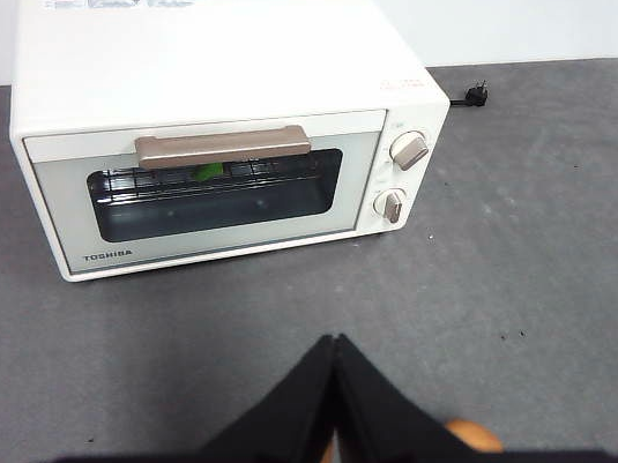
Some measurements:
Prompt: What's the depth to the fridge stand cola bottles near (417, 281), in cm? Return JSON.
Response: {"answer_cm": null}

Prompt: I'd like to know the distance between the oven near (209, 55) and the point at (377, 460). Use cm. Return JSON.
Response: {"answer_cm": 45.5}

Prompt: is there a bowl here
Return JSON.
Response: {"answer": false}

